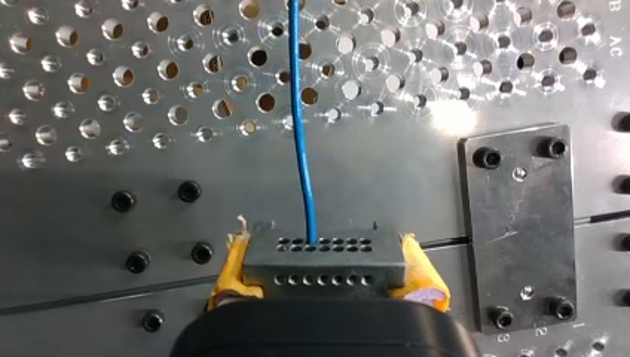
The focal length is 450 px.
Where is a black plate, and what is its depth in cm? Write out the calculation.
Position in the image: (520, 223)
Opposite edges: (512, 130), (530, 328)
Span in the image = √((530 − 512)² + (328 − 130)²) = 199 px
Actual span ≈ 10.1 cm
Distance from the camera = focal length × actual span / span in the image = 450 × 10.1 / 199 = 22.8 cm
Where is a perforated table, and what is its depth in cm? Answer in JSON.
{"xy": [112, 95], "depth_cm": 20.1}
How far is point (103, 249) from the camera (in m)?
0.214
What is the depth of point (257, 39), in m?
0.199
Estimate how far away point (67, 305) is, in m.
0.219
